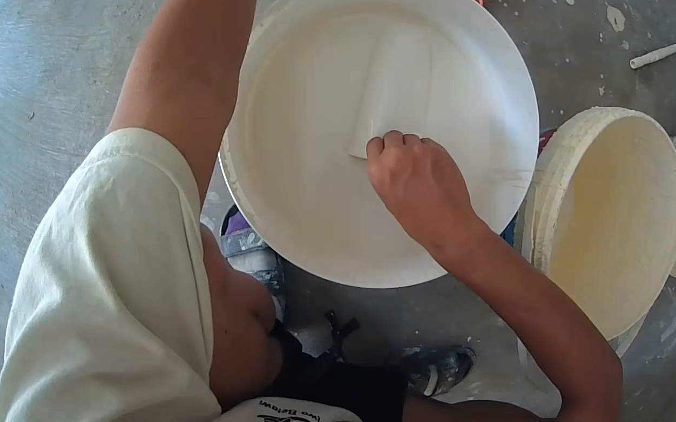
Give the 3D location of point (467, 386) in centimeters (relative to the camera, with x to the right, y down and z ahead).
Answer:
(29.9, 42.1, 66.1)

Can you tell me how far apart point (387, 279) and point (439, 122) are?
0.190 m

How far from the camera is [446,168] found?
0.263 metres

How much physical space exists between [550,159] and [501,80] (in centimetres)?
9.9

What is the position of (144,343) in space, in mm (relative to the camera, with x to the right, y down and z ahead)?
(-74, 52, 104)

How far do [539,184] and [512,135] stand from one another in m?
0.059

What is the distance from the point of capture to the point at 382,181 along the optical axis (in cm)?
26.8

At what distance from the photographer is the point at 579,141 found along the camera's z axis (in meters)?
0.270

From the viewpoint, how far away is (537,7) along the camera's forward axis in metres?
0.505

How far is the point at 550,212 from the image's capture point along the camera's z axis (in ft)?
0.914

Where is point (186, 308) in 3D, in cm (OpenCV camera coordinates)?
(-6.9, 4.5, 13.5)

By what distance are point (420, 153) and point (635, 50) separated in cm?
82.8

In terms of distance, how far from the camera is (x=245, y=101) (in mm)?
319

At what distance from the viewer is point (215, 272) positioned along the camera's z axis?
0.655 feet

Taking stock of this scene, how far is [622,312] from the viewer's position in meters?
0.347

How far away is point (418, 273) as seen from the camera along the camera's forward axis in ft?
0.987
